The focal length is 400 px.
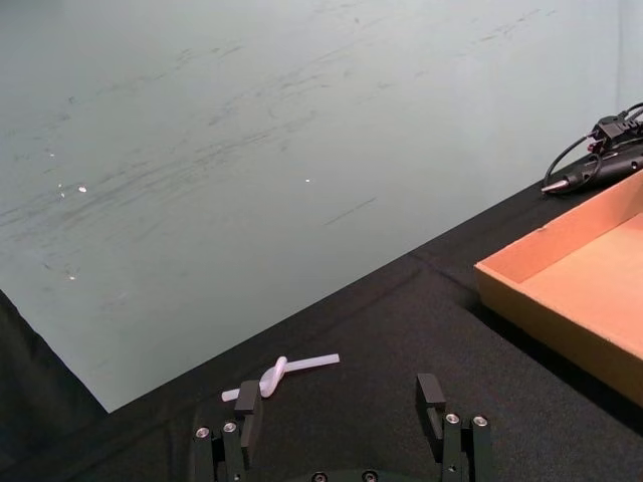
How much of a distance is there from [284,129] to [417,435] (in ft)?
1.71

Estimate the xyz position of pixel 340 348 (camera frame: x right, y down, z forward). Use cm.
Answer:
(1.5, 10.0, 34.6)

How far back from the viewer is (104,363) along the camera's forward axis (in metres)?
0.66

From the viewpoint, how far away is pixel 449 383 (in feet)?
0.90

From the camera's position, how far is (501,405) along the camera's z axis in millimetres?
244

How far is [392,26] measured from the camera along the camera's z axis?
26.32 inches

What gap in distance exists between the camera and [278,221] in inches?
27.37

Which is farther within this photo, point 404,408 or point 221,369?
point 221,369

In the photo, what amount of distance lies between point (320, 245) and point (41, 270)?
0.45 meters

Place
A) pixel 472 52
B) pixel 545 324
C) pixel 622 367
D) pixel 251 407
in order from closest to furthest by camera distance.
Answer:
pixel 251 407
pixel 622 367
pixel 545 324
pixel 472 52

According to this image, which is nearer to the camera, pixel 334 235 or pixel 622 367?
pixel 622 367

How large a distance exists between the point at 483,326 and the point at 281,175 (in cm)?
45.0

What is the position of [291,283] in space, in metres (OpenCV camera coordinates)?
(-0.057, 0.090, 0.736)

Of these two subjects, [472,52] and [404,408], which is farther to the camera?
[472,52]

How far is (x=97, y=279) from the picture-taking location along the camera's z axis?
62.0cm

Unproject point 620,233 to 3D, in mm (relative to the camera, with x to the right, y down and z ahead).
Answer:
(258, -1, 339)

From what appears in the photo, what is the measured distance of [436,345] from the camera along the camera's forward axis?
308 mm

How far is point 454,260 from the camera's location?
395 millimetres

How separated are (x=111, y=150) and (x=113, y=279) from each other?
0.20 m

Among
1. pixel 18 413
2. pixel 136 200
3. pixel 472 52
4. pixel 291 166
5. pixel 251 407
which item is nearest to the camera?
pixel 251 407

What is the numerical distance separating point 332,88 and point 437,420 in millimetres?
605

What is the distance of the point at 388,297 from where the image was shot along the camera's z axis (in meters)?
0.38

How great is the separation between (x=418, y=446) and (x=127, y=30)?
61.1cm
